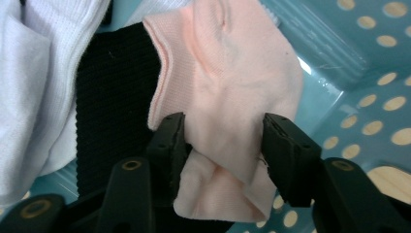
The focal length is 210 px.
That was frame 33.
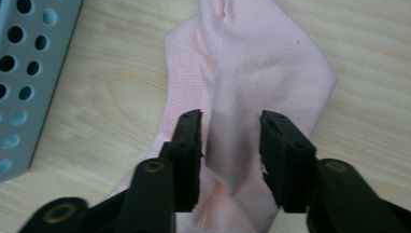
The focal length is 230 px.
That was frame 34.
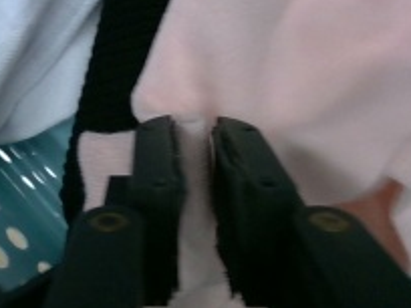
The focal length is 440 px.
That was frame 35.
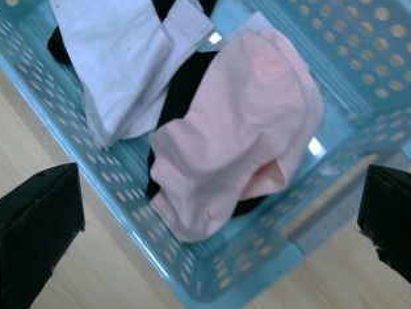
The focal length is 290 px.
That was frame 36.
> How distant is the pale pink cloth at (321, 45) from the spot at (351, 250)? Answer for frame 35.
Approximately 6cm.
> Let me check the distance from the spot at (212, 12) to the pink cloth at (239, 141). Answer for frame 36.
Around 13cm.
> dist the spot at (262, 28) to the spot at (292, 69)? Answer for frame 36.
I'd say 4cm.
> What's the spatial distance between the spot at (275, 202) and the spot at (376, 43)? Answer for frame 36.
Estimated: 13cm.
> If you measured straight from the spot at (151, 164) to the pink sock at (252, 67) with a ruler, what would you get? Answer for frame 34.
I'd say 6cm.
